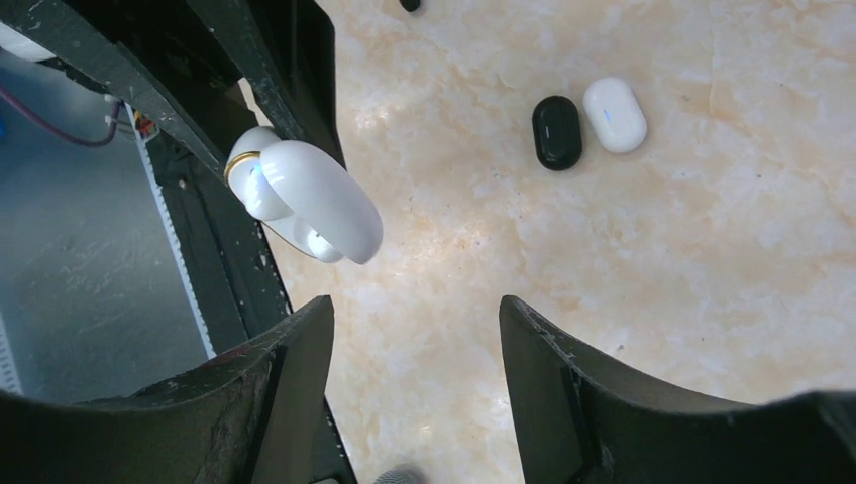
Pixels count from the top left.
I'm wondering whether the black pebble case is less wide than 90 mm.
yep

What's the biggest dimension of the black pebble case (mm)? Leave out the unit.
67

